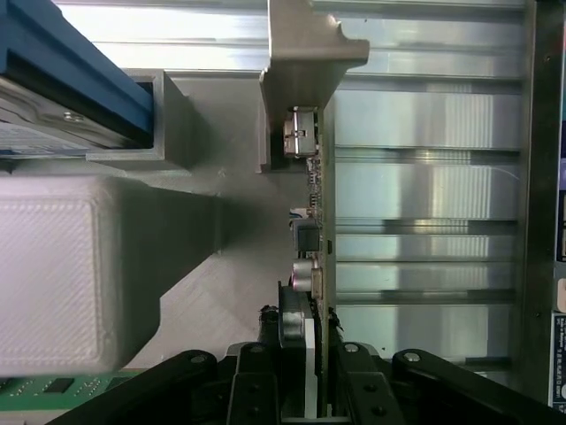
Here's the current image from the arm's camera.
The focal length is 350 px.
### What distance separates the point at 261,200 from the camera, in cm? Format: JSON
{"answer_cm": 18.8}

### In this picture, how far from the camera is the card at 317,230, in cm? Format: JSON
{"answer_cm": 12.4}

### Need the farther of the point at 54,88 and the point at 153,104 from the camera. Format: JSON
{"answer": "point at 153,104"}

### How much distance separates the camera from the point at 525,229, in cm? Format: JSON
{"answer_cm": 18.2}

### How much distance separates the camera from the point at 560,113, in cm? Format: JSON
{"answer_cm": 17.6}

### What distance is the point at 57,104 from the camera at, in cm? Format: JSON
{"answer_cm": 8.9}

### Estimate the camera's range to the point at 419,95. I need it in cm. Format: JSON
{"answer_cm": 19.2}

